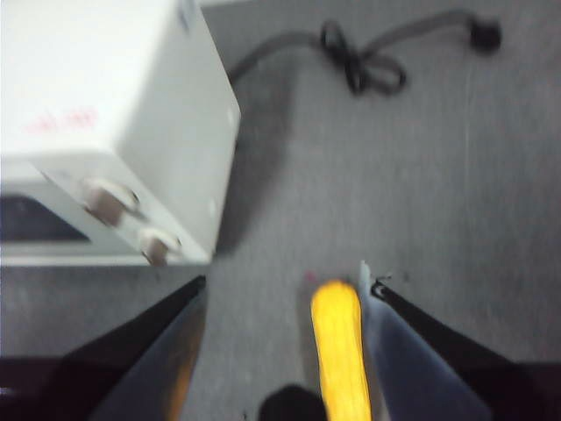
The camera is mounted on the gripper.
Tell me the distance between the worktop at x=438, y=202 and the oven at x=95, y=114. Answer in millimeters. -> roughly 320 mm
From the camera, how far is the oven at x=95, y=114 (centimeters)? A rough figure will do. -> I'd say 25 cm.
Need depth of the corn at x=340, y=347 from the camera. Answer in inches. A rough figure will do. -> Roughly 12 in from the viewpoint.
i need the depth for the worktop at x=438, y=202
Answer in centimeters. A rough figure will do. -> The camera is 40 cm from the worktop at x=438, y=202.
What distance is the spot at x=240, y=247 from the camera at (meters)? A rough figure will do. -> Maybe 0.42 m.
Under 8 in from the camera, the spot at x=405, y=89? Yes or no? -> No
